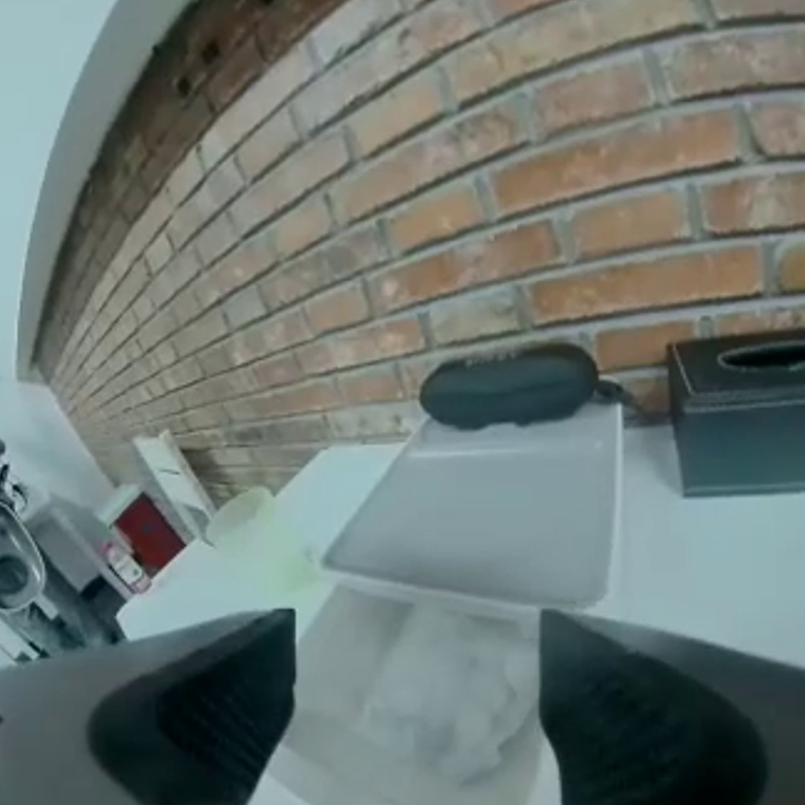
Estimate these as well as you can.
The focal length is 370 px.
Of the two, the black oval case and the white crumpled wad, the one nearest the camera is the white crumpled wad.
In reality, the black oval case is 60 mm wide.
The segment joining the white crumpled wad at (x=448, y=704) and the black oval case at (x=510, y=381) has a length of 234 mm.
